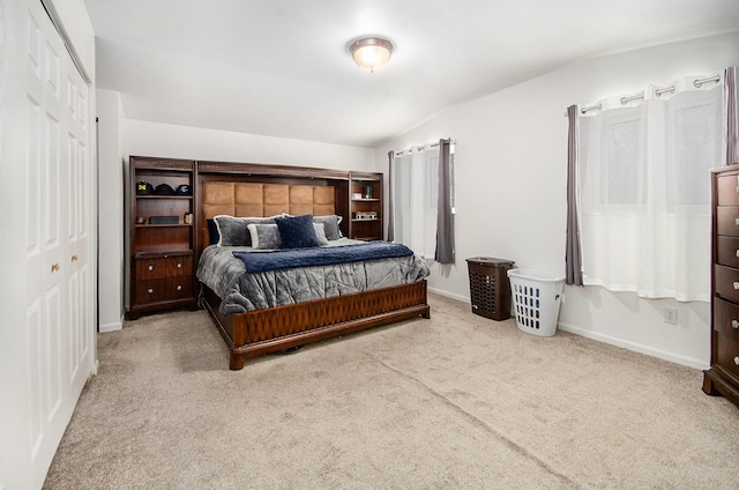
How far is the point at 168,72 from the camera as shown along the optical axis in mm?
3236

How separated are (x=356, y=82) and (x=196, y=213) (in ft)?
7.74

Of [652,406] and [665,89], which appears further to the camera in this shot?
[665,89]

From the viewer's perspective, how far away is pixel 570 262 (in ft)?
10.3

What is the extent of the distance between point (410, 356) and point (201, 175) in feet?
11.5

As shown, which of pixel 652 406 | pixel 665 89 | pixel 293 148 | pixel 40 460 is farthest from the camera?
pixel 293 148

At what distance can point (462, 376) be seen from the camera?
94.9 inches

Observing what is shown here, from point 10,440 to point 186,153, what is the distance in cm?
394

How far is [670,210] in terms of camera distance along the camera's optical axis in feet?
8.41

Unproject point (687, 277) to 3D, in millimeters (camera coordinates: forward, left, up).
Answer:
(2494, -2266, -234)

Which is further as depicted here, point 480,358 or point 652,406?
point 480,358

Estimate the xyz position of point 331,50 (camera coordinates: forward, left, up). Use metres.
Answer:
(2.97, 0.32, 1.65)

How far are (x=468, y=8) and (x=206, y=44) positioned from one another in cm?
203

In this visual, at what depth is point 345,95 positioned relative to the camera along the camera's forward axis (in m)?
4.05

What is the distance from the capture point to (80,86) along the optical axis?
213cm

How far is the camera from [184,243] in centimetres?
428

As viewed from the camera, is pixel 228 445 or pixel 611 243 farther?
pixel 611 243

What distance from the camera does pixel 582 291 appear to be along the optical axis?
3.20 m

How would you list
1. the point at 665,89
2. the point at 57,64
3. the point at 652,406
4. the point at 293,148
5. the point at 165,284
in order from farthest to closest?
the point at 293,148
the point at 165,284
the point at 665,89
the point at 652,406
the point at 57,64

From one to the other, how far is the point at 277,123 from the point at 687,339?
183 inches

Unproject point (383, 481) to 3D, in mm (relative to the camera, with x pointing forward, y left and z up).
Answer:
(1467, -60, -989)

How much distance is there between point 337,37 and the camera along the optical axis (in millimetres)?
2758

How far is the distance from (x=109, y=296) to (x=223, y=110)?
2.33 m
